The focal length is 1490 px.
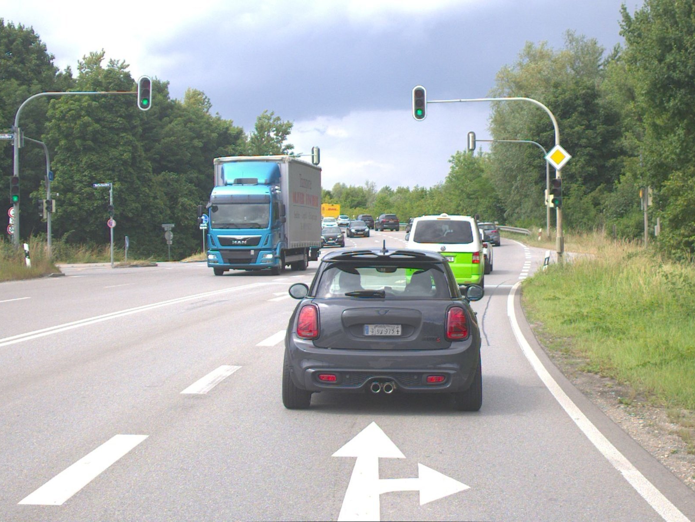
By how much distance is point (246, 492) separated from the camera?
8.93 m

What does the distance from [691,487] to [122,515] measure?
3517mm

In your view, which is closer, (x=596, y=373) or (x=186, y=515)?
(x=186, y=515)

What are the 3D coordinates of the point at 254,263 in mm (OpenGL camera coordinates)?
(-3091, -83, -49680)

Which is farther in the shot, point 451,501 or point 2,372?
point 2,372

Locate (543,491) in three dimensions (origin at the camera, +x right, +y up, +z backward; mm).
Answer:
(1195, -1392, -9057)

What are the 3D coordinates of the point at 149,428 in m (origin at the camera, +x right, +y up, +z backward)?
(-1.55, -1.30, -11.65)

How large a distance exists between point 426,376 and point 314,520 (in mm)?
4222

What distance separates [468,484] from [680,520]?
1.54 metres

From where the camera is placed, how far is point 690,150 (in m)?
41.5

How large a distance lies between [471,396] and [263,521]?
173 inches

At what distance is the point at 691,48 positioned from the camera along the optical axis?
41.2m

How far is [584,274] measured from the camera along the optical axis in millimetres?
38513

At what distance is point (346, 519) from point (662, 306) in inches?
684

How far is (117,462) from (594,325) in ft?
47.2

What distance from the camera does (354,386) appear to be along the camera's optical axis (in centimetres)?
1211

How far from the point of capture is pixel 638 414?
12971 millimetres

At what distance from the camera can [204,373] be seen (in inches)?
641

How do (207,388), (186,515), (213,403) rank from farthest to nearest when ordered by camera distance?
(207,388)
(213,403)
(186,515)

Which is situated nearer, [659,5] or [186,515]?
[186,515]

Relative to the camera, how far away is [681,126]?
42.7 meters

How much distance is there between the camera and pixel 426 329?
39.2ft

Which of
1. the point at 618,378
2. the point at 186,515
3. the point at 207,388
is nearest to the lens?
the point at 186,515
